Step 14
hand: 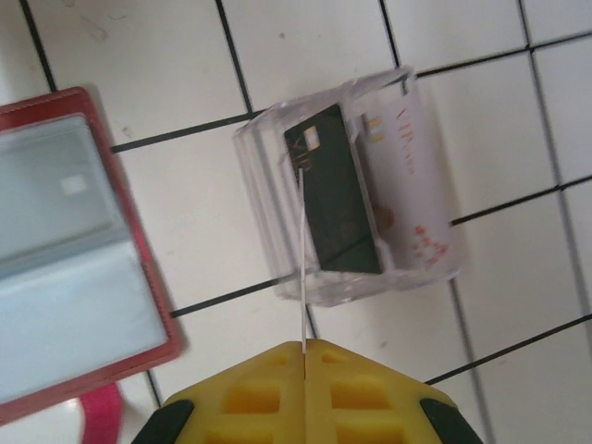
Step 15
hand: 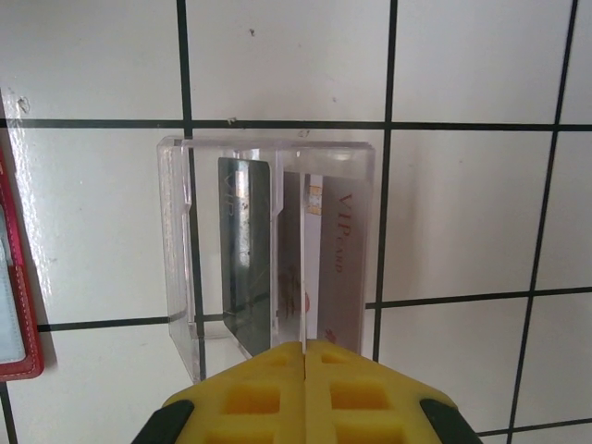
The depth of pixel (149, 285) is 19 centimeters.
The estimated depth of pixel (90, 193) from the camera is 17 centimeters.
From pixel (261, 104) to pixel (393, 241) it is 10 centimeters.
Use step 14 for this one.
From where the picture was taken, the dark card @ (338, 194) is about 19 centimeters away.
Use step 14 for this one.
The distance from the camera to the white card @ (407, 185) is 18 centimeters.
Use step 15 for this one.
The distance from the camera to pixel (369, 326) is 21 centimeters.
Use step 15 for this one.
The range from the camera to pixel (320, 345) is 8 centimeters.
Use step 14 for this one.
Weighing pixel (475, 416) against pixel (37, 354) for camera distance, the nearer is pixel (37, 354).
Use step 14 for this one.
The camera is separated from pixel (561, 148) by 26 centimeters.
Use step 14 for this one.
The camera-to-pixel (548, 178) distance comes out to 26 centimeters.
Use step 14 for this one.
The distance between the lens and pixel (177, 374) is 21 centimeters.
